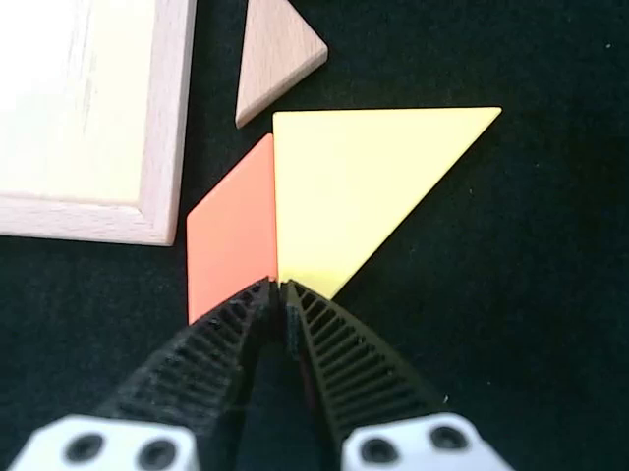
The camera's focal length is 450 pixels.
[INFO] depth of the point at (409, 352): 14cm
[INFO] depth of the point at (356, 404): 8cm
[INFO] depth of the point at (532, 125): 14cm
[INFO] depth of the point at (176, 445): 7cm
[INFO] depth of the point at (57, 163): 13cm
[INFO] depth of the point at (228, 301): 11cm
